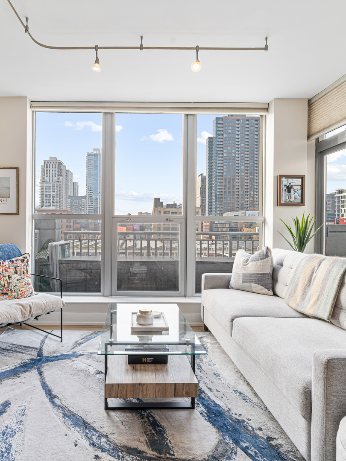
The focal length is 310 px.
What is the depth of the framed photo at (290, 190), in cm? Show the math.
Endpoints: (290, 175), (290, 205)
Physical size ~ 35.2 cm
Size in pixels = 205 - 175 = 30 px
Distance = focal length * physical size / size in pixels = 310 * 35.2 / 30 = 363.7 cm
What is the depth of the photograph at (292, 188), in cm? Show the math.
Endpoints: (291, 175), (291, 205)
Physical size ~ 35.4 cm
Size in pixels = 205 - 175 = 30 px
Distance = focal length * physical size / size in pixels = 310 * 35.4 / 30 = 365.8 cm
